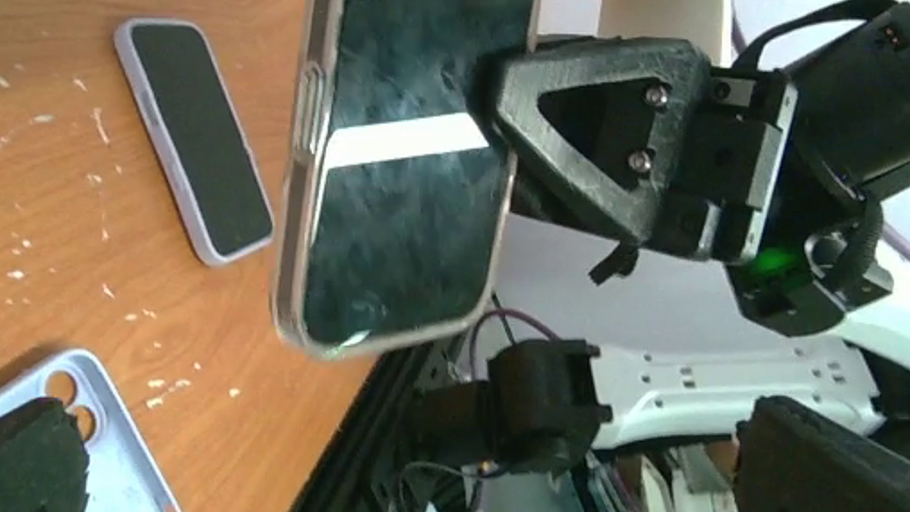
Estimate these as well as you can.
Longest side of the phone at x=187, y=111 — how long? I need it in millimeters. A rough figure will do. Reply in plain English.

The longest visible dimension of the phone at x=187, y=111 is 152 mm.

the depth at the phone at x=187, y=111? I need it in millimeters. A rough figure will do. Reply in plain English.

The camera sees the phone at x=187, y=111 at a depth of 419 mm.

